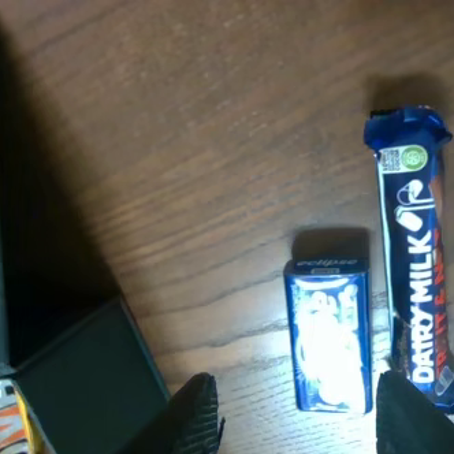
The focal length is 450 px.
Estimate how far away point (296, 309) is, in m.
0.209
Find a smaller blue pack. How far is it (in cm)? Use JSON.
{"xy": [327, 282], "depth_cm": 20.1}
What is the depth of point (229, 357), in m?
0.250
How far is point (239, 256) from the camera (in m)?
0.230
